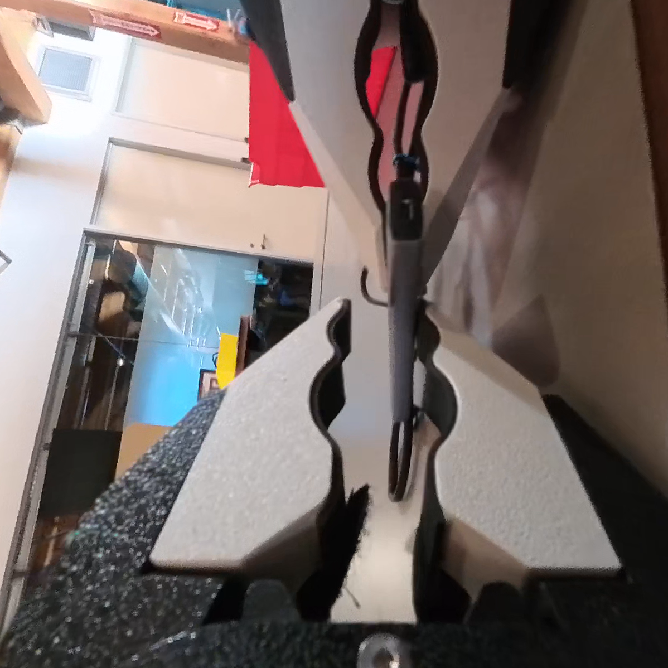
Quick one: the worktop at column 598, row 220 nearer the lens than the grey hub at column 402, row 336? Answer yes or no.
yes
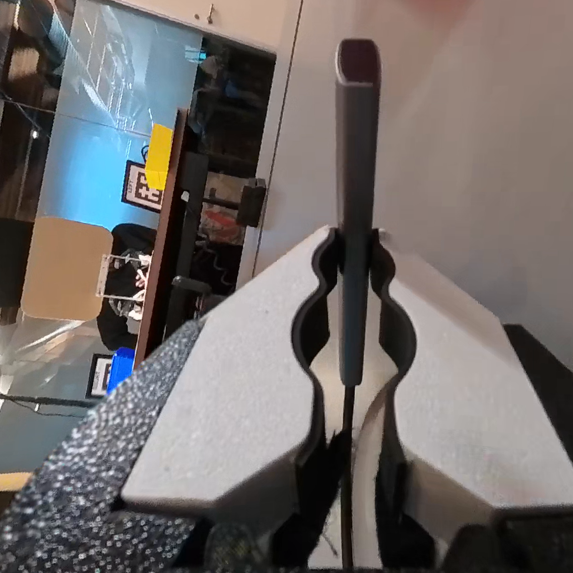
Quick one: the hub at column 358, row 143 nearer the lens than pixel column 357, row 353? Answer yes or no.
yes
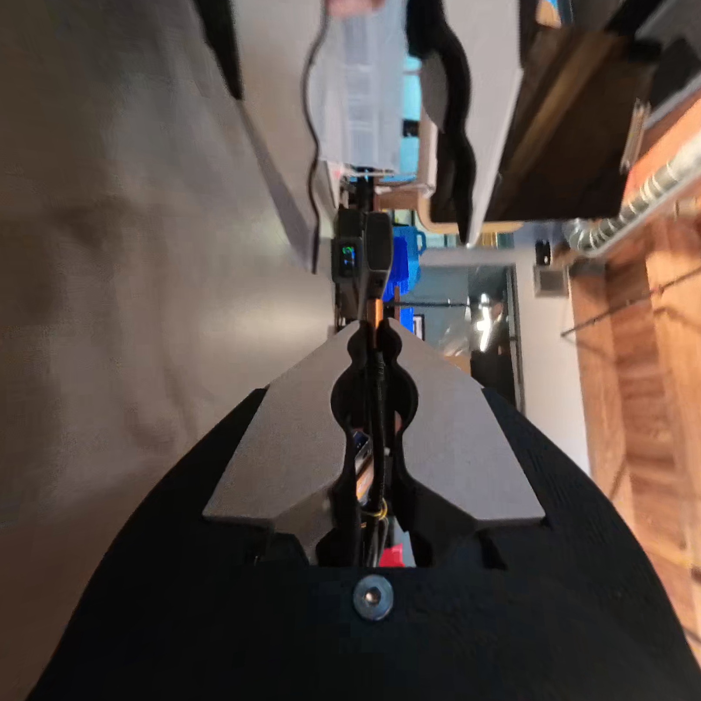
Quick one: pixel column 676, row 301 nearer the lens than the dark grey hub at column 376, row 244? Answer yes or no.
no
